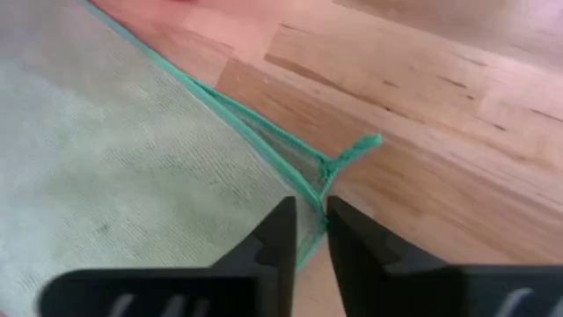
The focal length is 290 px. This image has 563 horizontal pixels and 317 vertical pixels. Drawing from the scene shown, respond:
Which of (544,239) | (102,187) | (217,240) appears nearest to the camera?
(544,239)

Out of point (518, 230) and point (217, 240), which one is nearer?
point (518, 230)

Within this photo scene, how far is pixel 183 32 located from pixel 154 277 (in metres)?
0.193

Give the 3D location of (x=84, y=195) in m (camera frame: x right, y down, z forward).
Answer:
(-0.139, 0.025, 0.193)

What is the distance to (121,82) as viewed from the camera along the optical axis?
198mm

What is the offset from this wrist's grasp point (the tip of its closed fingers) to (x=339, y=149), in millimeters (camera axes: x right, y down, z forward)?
(17, -24, 44)

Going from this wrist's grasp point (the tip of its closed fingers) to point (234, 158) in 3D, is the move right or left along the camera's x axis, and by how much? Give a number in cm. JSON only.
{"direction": "left", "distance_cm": 4.2}

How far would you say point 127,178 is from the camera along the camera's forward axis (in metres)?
0.186

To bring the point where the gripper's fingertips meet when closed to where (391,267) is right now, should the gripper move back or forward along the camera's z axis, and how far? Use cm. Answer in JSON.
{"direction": "back", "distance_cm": 5.3}

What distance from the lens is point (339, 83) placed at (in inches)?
6.22

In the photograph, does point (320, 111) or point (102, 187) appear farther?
point (102, 187)

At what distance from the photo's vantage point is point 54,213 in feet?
0.650

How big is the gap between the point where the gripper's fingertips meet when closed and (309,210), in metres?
0.045

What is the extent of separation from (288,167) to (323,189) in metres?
0.023

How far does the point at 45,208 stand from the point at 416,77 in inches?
10.16

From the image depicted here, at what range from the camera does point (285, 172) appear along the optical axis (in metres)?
0.159

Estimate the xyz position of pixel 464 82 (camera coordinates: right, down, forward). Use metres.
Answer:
(0.089, -0.039, 0.142)

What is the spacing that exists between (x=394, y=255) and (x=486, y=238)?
0.099m

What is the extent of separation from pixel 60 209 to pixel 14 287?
6.4 centimetres

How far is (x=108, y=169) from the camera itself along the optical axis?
191mm

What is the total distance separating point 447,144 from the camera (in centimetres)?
14.0

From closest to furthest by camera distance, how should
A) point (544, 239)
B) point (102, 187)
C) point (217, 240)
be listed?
point (544, 239) < point (217, 240) < point (102, 187)

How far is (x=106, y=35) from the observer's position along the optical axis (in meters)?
0.208

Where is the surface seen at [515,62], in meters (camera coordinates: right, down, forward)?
(0.111, -0.047, 0.137)

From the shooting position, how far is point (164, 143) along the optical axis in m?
0.182

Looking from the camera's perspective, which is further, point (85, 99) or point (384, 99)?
point (85, 99)

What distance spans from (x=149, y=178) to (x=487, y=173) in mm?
190
